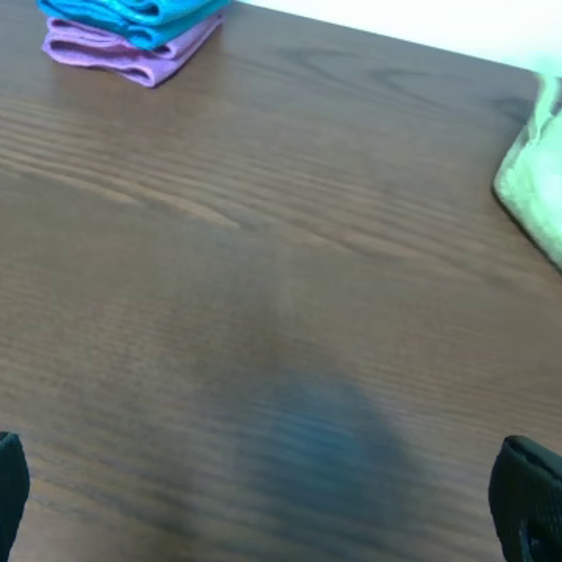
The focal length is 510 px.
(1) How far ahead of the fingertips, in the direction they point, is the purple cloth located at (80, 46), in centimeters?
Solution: 37.8 cm
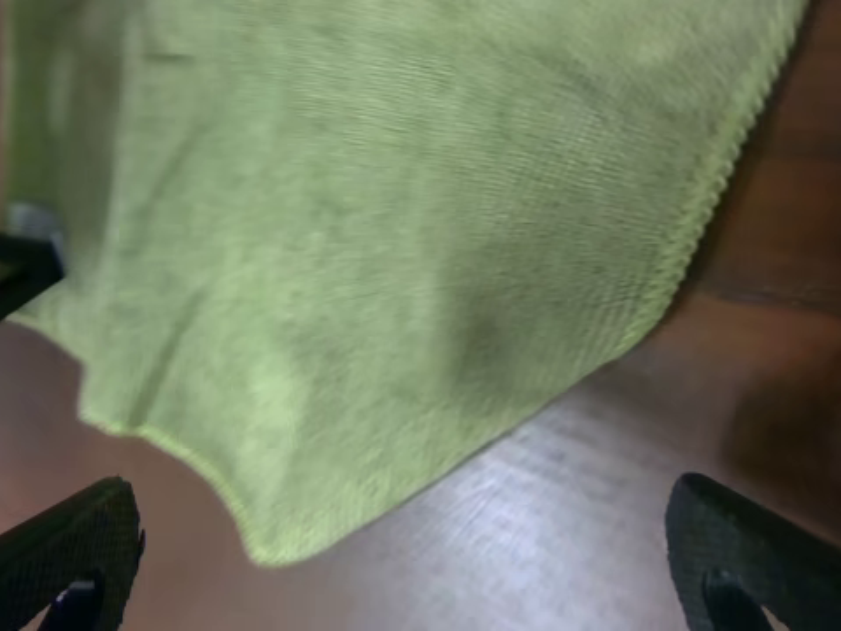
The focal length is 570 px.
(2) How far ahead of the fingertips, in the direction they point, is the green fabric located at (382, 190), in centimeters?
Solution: 7.5 cm
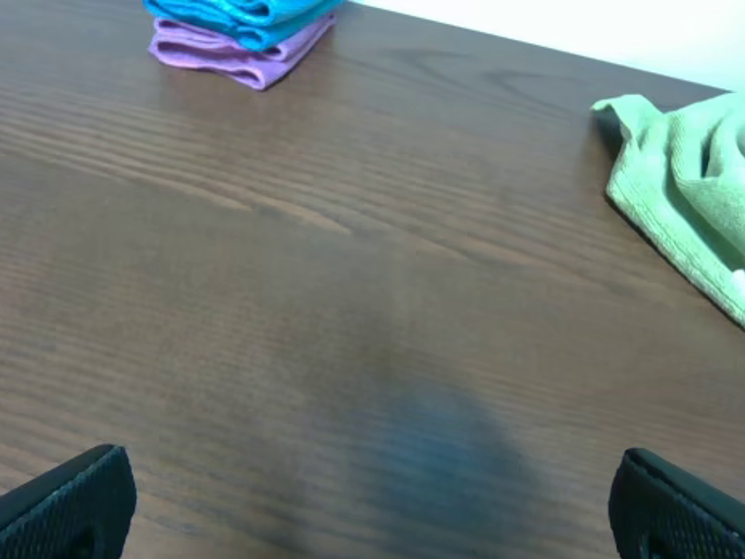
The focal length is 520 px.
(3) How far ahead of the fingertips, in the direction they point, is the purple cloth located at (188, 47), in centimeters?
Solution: 37.8 cm
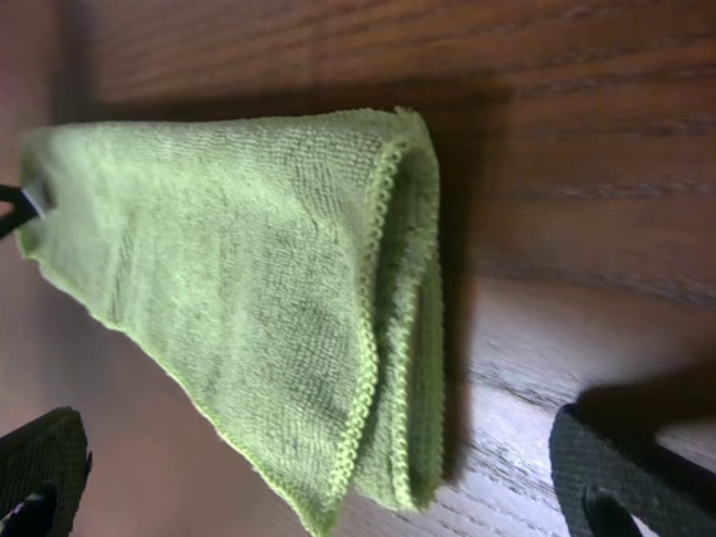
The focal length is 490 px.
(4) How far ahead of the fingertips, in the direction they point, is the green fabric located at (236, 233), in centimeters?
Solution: 7.0 cm
